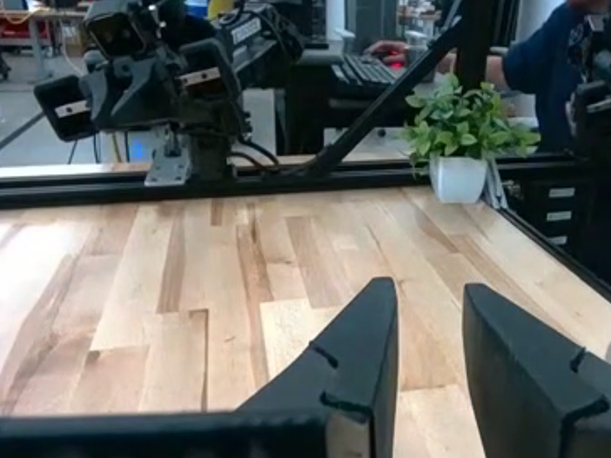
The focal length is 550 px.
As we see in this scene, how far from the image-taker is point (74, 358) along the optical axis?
14.29 inches

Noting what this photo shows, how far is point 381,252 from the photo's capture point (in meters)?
0.465

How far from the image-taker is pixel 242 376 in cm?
34.5

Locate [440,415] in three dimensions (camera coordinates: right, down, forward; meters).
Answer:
(0.079, 0.108, 0.311)

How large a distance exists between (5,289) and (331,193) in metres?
0.288

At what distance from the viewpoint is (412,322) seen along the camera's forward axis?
38.2 centimetres

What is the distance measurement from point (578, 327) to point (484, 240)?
0.420 feet

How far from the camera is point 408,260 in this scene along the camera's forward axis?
45.0 cm

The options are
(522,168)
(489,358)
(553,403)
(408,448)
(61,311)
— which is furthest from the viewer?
(522,168)

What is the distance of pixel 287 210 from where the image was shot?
53.2cm

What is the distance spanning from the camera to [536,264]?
0.439 m

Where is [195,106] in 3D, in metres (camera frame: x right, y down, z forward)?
(-0.099, -0.113, 0.517)

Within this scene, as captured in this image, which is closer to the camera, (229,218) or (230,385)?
(230,385)

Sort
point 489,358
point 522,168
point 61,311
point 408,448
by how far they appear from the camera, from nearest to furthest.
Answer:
1. point 489,358
2. point 408,448
3. point 61,311
4. point 522,168

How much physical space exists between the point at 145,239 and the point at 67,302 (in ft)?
0.316

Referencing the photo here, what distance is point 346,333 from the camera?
81mm

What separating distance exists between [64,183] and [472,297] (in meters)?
0.560

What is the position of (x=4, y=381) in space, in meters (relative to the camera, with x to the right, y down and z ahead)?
(-0.175, 0.089, 0.350)

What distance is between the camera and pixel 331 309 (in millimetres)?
398

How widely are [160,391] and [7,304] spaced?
0.147m

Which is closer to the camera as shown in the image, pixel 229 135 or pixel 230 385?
pixel 230 385

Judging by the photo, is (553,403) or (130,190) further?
(130,190)

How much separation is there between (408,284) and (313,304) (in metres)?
0.078
